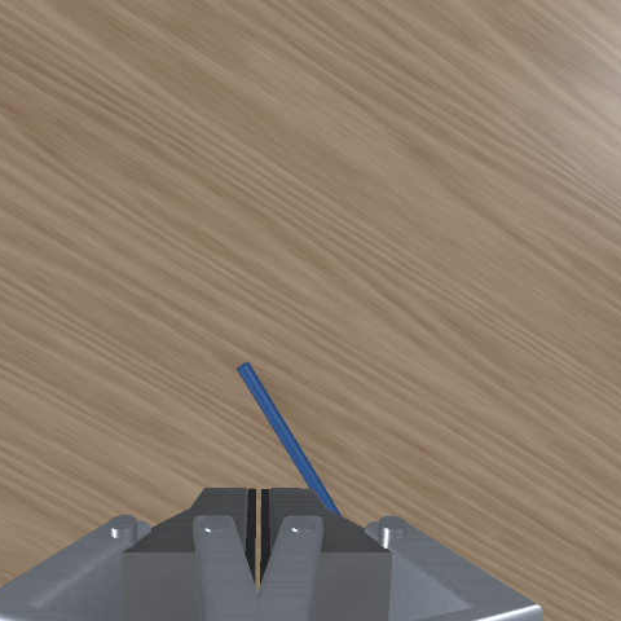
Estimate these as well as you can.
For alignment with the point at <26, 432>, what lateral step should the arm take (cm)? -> 7 centimeters left
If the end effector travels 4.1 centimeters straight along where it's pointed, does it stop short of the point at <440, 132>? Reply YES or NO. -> YES
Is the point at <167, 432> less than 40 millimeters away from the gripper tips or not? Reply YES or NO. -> NO
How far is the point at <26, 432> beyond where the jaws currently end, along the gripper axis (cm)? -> 5 centimeters
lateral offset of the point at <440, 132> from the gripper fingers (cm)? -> 5 centimeters right
